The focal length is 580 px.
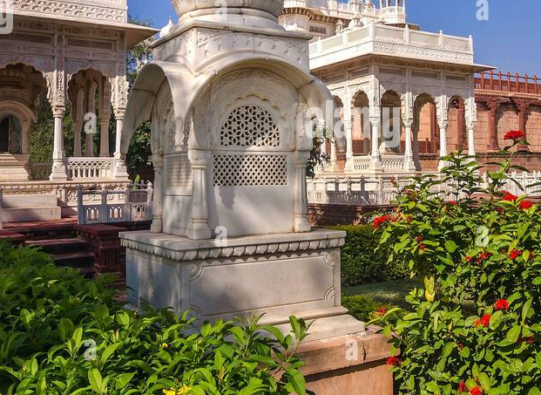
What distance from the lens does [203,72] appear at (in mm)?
4440

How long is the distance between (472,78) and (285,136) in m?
22.4

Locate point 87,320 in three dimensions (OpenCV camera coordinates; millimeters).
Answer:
(-1031, 699, 3589)

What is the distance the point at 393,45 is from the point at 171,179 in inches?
776

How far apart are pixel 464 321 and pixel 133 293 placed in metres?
2.79

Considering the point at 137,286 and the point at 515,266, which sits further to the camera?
the point at 137,286

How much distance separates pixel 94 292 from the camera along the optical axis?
4.18 m

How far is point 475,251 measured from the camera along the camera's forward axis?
3.56 meters

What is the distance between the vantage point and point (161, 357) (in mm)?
2877

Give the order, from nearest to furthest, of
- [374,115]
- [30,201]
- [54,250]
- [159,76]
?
[159,76], [54,250], [30,201], [374,115]

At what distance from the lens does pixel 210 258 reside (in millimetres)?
4306

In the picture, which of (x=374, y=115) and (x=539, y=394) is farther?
(x=374, y=115)

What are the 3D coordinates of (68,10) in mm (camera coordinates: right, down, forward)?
(-6068, -5755, 18529)

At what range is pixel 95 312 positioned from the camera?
3.43 meters

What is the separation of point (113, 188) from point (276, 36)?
15.4 meters

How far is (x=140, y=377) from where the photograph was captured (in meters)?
2.85

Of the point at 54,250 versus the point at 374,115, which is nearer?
the point at 54,250

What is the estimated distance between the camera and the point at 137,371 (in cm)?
288

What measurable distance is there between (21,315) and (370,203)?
45.3 feet

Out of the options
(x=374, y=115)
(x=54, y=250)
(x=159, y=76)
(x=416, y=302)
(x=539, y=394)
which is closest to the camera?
(x=539, y=394)

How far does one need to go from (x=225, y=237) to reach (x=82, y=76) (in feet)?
66.2

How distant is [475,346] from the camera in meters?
3.61

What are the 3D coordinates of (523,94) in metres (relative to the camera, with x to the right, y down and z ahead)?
(15.99, -6.50, 34.76)
